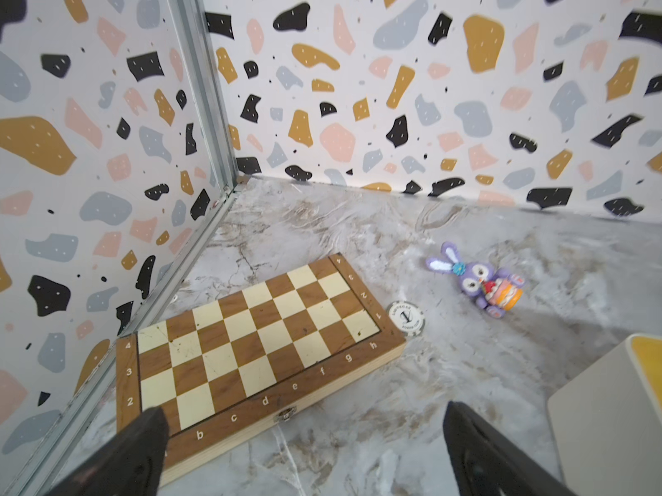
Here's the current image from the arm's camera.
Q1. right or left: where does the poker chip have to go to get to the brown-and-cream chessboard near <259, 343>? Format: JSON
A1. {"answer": "left"}

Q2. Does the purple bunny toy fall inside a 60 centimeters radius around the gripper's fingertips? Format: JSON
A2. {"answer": true}

